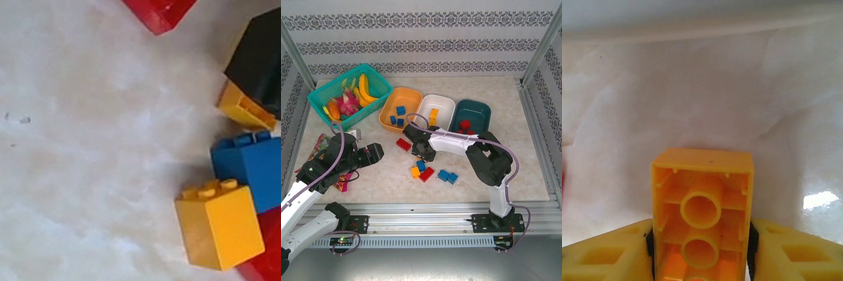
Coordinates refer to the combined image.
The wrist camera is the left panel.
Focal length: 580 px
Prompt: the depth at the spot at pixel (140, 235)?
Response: Looks like 32.6 cm.

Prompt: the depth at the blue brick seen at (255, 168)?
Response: Looks like 32.8 cm.

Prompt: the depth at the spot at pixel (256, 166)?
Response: Looks like 32.9 cm.

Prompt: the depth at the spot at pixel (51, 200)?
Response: Looks like 30.2 cm.

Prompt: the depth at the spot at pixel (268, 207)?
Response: Looks like 33.1 cm.

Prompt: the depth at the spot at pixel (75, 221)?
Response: Looks like 30.8 cm.

